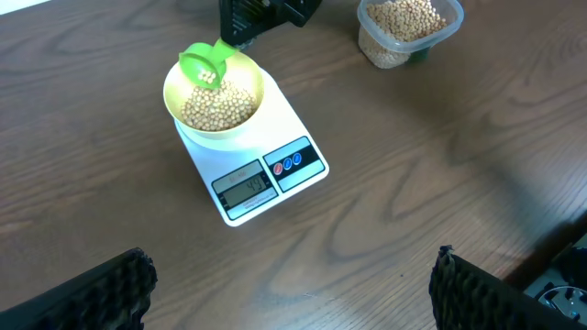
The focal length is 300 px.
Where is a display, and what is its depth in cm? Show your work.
Location: (251, 187)
Edge pixels: (225, 200), (263, 180)
Apparent span = sqrt((263 - 225)^2 + (200 - 180)^2) = 43 px
Actual span: about 5.2 cm
Distance from the camera = focal length * actual span / apparent span = 300 * 5.2 / 43 = 36.3 cm
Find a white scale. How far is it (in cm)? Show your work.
Location: (260, 166)
Edge pixels: (202, 177), (299, 120)
Apparent span = sqrt((299 - 202)^2 + (177 - 120)^2) = 113 px
Actual span: about 14.9 cm
Distance from the camera = focal length * actual span / apparent span = 300 * 14.9 / 113 = 39.6 cm
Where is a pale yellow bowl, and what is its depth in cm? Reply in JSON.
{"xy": [243, 71], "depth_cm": 38.2}
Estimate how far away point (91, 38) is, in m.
0.45
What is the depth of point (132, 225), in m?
0.36
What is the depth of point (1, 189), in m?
0.36
